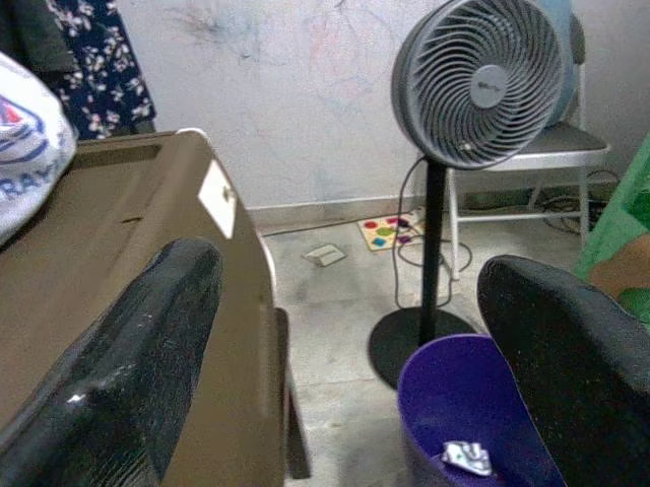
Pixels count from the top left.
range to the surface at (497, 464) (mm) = 774
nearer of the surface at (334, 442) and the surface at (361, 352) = surface at (334, 442)
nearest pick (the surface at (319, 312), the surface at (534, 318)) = surface at (534, 318)
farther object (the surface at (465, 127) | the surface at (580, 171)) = surface at (580, 171)
